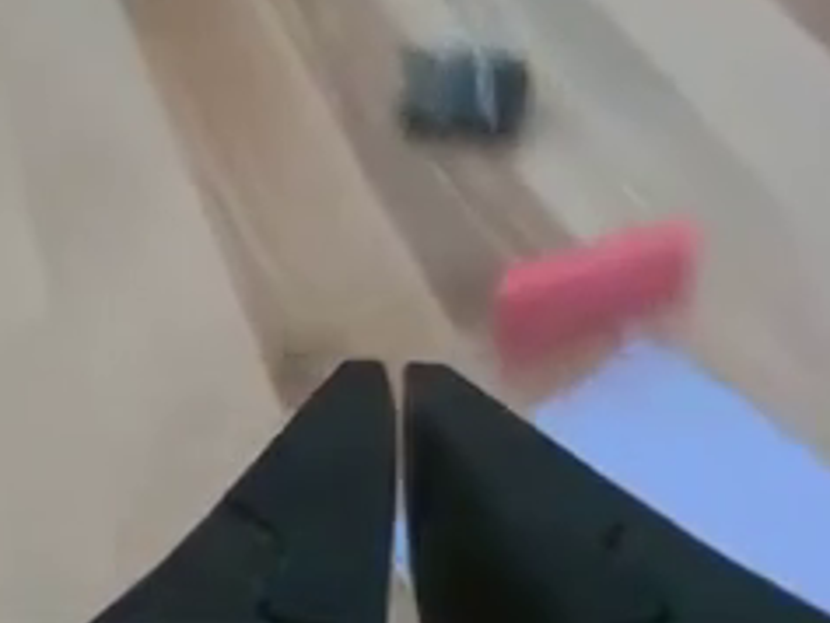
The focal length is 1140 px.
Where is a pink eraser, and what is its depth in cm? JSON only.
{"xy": [576, 292], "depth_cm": 25.0}
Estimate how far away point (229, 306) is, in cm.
27.7
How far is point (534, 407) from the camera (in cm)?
24.8
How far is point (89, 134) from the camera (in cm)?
32.4
